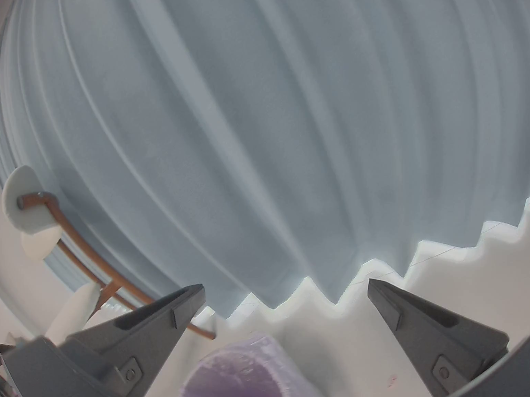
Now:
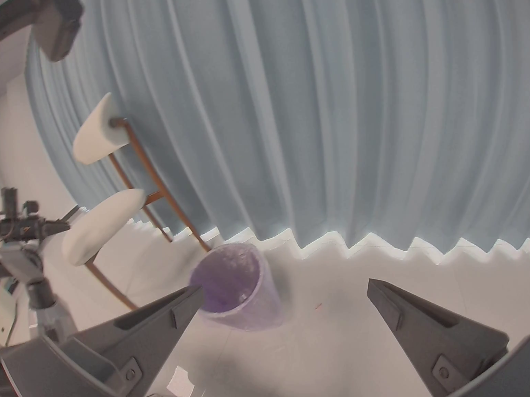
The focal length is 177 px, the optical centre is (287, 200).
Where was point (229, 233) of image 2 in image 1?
[229, 308]
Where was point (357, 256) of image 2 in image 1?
[416, 281]
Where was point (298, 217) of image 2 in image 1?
[317, 265]
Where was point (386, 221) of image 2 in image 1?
[444, 219]
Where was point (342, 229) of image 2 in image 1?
[385, 253]
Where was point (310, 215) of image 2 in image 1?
[334, 254]
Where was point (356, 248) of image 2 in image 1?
[411, 271]
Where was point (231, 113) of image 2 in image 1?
[160, 136]
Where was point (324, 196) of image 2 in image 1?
[345, 217]
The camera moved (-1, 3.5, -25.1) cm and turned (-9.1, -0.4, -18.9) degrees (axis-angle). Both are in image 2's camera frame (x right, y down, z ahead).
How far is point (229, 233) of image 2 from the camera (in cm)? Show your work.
Match in image 1: (229, 308)
Lens distortion: too large to triangulate
Estimated depth ≈ 85.1 cm
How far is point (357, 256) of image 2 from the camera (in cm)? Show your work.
Match in image 1: (416, 281)
Lens distortion: too large to triangulate
Estimated depth ≈ 68.0 cm
